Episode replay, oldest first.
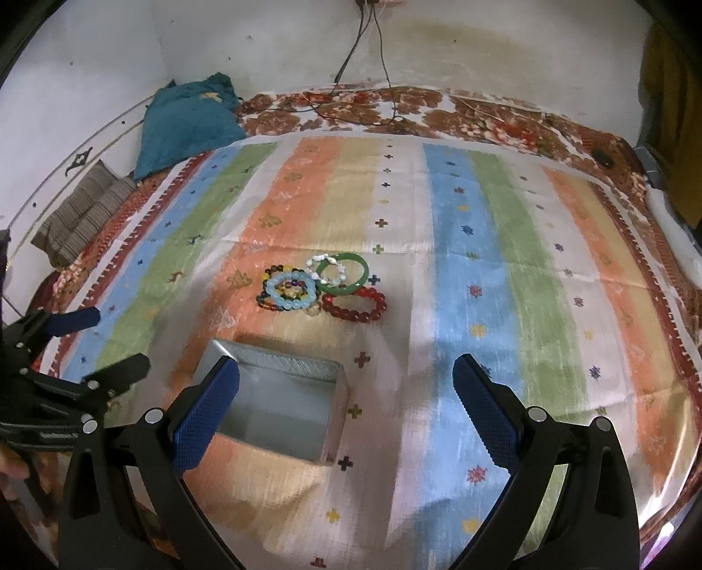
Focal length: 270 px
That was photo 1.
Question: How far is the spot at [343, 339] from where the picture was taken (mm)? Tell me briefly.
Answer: Close to 310mm.

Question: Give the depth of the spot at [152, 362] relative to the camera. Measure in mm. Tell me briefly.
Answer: 288mm from the camera.

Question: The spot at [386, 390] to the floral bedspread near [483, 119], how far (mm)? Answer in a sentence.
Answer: The distance is about 845mm.

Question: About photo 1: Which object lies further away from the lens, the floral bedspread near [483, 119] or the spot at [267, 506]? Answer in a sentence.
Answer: I think the floral bedspread near [483, 119].

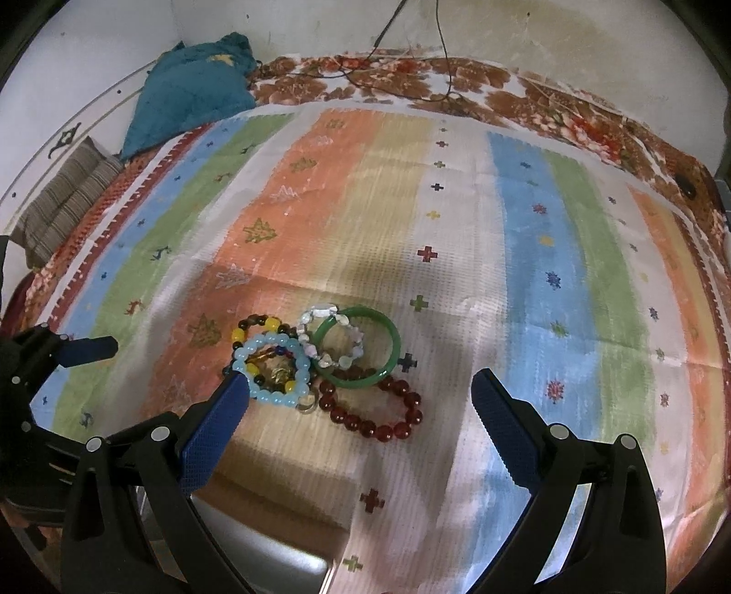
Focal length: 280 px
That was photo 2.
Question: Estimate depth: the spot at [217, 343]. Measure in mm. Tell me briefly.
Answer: Around 236mm.

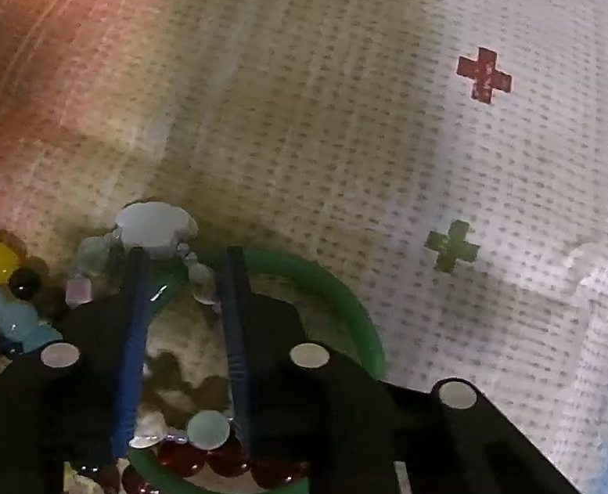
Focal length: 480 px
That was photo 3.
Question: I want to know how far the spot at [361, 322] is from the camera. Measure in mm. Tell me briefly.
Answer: Estimated at 125mm.

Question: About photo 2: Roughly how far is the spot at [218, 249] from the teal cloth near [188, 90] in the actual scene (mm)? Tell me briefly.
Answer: Around 560mm.

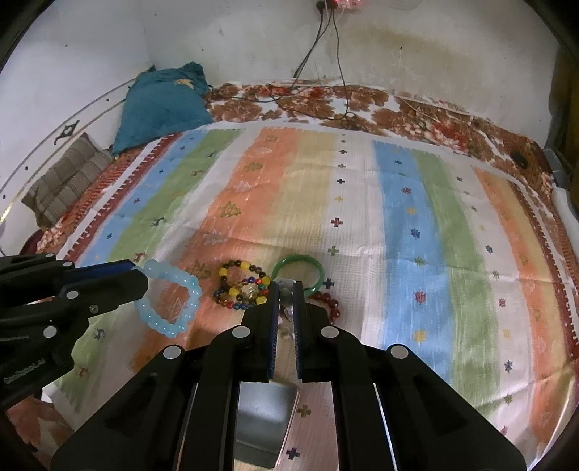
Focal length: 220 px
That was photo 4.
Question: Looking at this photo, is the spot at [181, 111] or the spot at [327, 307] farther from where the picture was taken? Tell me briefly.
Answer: Looks like the spot at [181, 111].

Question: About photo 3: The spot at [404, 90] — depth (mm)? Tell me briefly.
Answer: Around 142mm.

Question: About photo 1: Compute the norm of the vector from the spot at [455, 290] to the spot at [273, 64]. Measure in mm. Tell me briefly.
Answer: About 1060mm, straight-line.

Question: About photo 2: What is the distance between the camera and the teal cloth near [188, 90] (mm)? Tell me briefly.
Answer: Approximately 451mm.

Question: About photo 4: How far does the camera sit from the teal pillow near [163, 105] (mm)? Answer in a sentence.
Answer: The depth is 596mm.

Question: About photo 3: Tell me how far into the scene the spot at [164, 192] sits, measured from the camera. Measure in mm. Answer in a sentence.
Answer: That's 130mm.

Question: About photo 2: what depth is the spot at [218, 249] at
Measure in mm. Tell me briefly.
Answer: 296mm.

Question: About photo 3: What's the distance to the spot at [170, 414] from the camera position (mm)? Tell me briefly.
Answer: Roughly 123mm.

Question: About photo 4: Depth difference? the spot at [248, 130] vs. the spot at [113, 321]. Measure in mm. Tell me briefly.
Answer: Around 351mm deeper.

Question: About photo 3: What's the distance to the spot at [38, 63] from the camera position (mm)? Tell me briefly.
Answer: About 130mm from the camera.

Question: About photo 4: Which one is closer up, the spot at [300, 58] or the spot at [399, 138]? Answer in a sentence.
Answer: The spot at [399, 138] is nearer the lens.

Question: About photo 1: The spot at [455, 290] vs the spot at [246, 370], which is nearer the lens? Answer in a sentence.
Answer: The spot at [246, 370] sits closer.

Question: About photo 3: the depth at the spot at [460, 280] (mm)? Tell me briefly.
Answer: Close to 135mm.

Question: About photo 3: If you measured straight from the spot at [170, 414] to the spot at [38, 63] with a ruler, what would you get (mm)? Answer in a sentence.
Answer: My estimate is 117mm.

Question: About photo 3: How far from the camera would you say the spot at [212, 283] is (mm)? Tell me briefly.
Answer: 123mm or so.

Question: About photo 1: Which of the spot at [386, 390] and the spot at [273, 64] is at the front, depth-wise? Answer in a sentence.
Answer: The nearer one is the spot at [386, 390].

